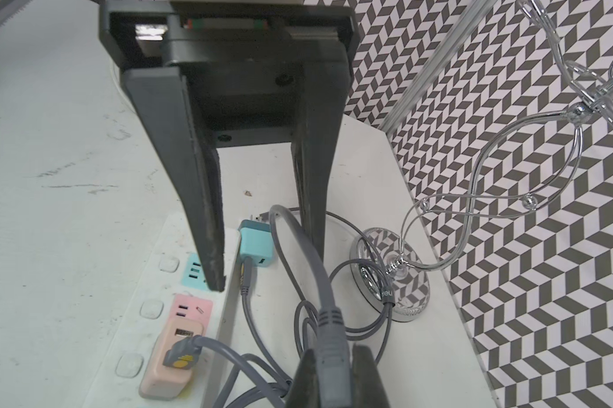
- Does the white power strip appear somewhere other than left of the photo's centre?
= no
- If something is placed just right of the white power strip in the picture, is it on the side of the white power strip that faces the teal charger?
= yes
- If you slide a card upward over the picture from the bottom, which of the white power strip or the teal charger disappears sooner?
= the white power strip
- Would the white power strip need a longer hook than the teal charger to pull it in to the camera?
= no
